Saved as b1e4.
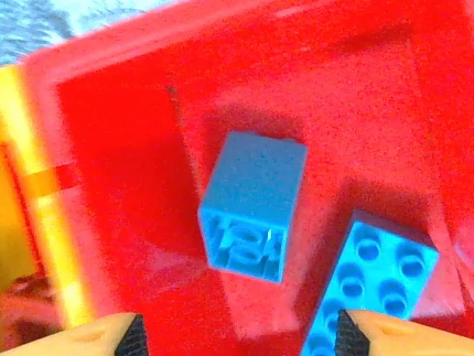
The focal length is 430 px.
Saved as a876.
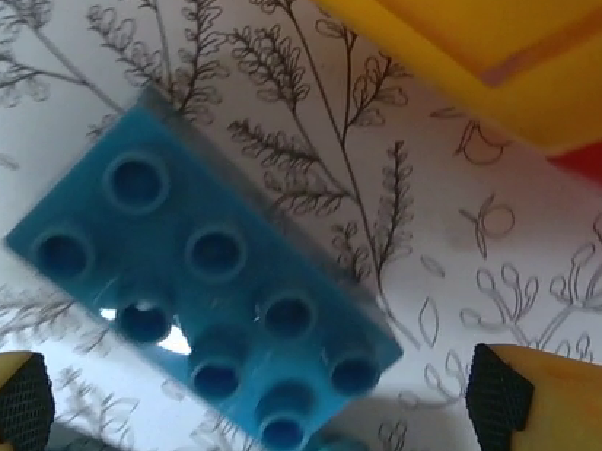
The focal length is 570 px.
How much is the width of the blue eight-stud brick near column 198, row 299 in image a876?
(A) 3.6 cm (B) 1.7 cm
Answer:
A
